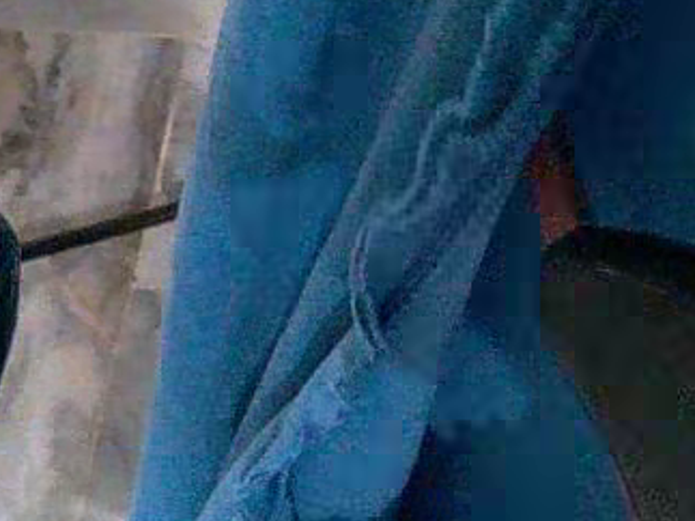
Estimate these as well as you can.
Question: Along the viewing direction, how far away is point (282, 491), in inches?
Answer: 5.8 inches

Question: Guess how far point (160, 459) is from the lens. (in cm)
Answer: 20.8 centimetres

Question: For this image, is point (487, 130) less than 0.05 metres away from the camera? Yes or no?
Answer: No

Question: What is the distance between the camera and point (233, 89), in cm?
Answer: 14.5 centimetres

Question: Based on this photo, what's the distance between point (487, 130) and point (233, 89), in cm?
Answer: 6.5 centimetres

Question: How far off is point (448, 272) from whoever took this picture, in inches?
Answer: 4.1 inches

